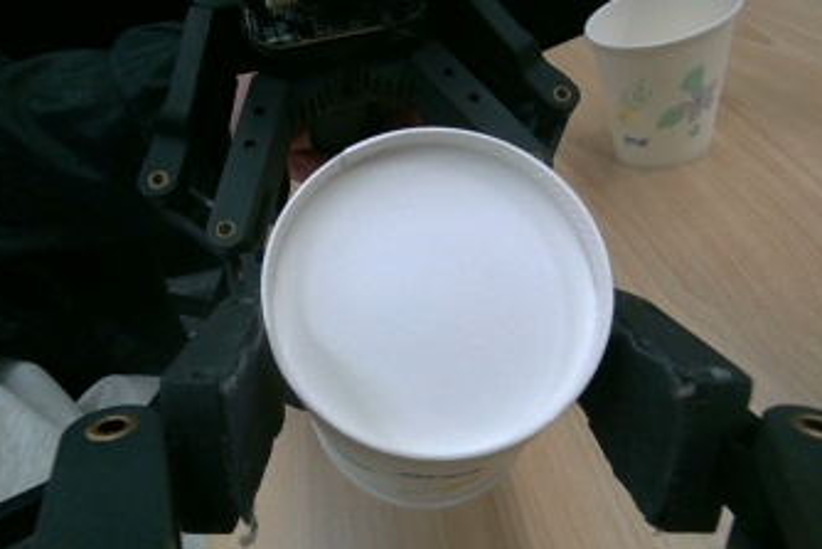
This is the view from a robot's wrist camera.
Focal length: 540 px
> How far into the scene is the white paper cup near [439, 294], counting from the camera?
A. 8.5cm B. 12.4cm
A
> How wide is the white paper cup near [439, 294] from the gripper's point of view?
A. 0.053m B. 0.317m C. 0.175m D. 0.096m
A
